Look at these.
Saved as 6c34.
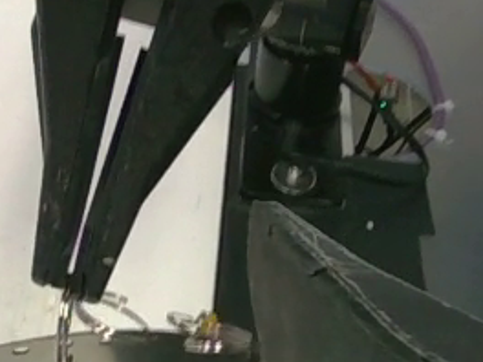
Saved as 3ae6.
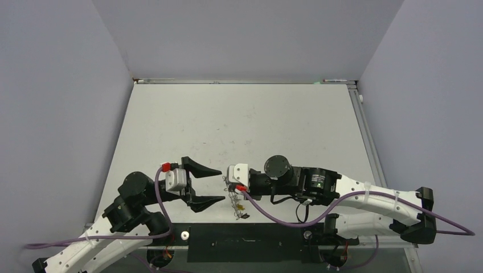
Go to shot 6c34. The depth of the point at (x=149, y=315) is 487 millimetres.
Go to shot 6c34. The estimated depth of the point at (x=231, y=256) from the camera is 519 millimetres.
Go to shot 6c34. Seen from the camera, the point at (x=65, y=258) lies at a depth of 185 millimetres.
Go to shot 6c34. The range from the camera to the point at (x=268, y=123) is 589 millimetres.
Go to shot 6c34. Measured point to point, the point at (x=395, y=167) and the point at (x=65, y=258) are 424 millimetres apart.
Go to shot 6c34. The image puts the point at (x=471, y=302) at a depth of 519 millimetres.
